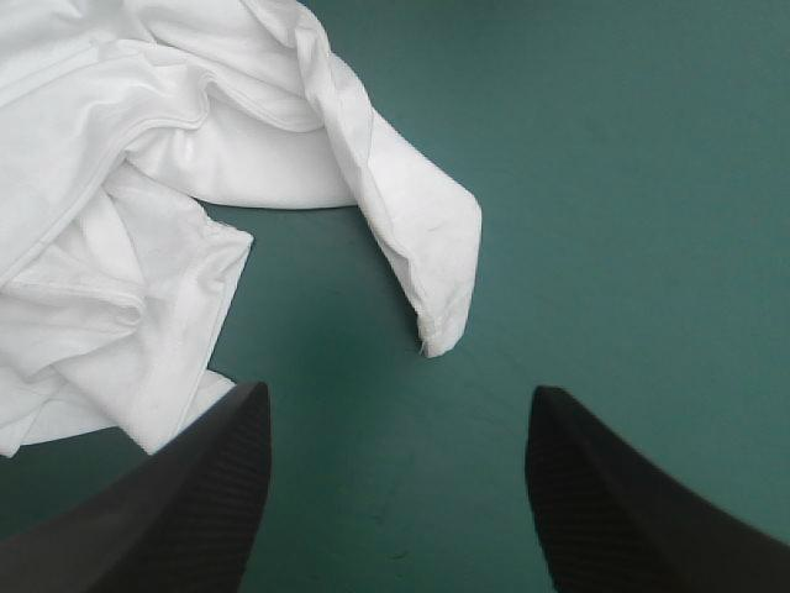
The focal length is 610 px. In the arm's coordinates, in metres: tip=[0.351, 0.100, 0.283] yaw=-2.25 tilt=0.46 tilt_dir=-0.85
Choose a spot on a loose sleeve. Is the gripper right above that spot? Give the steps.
Loose sleeve: pixel (425, 236)
Where the gripper would land: (361, 361)
Gap right in the picture: about 0.030 m
Gap up in the picture: about 0.066 m
Picture right, in the arm's axes = (cos(yaw), sin(yaw)) = (cos(-2.25), sin(-2.25)) = (-0.628, -0.778)
Picture up, in the arm's axes = (-sin(yaw), cos(yaw)) = (0.778, -0.628)
Move = gap right * picture right + gap up * picture up = 0.030 * (-0.628, -0.778) + 0.066 * (0.778, -0.628) = (0.033, -0.065) m
Target = tip + move = (0.351, 0.100) + (0.033, -0.065) = (0.384, 0.035) m
Distance to move = sqrt(0.033^2 + (-0.065)^2) = 0.073 m
Lined up (within 0.02 m)? 0.073 >= 0.02, so no
